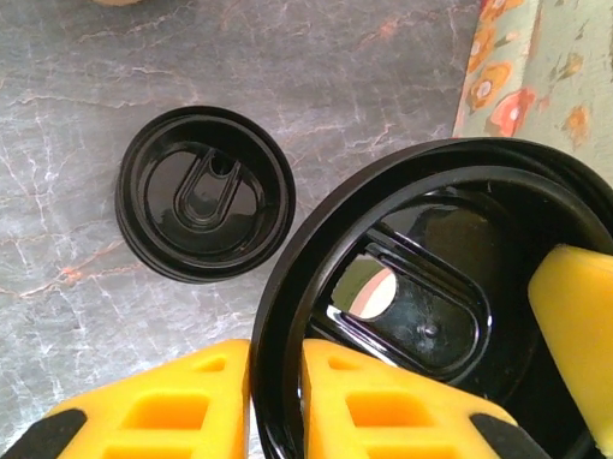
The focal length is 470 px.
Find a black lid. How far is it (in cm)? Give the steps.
Position in the image: (204, 194)
Opposite edges: (115, 194), (295, 194)
Size in the image = 295 - 115 = 180 px
Physical size: about 9.0 cm
Distance from the camera = focal length * physical size / size in the image = 470 * 9.0 / 180 = 23.5 cm
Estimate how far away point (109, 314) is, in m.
0.269
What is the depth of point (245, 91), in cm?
30.6
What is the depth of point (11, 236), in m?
0.254
